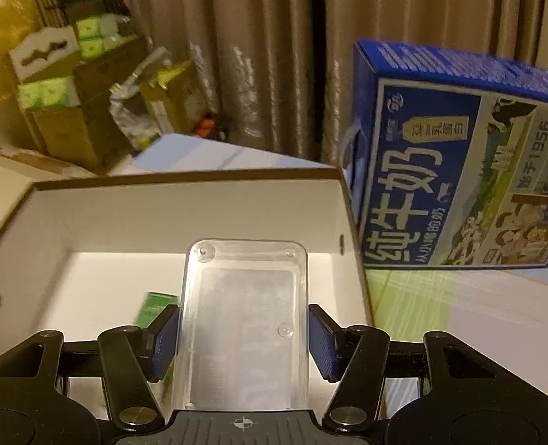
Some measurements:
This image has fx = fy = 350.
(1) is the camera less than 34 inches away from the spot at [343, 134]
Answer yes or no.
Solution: no
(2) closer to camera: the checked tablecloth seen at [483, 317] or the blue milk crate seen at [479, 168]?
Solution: blue milk crate
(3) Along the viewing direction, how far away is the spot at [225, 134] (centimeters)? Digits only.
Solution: 171.6
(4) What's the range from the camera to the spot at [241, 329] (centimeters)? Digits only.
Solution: 12.8
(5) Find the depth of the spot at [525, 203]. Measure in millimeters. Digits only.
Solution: 304
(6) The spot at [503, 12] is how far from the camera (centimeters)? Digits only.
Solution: 80.3
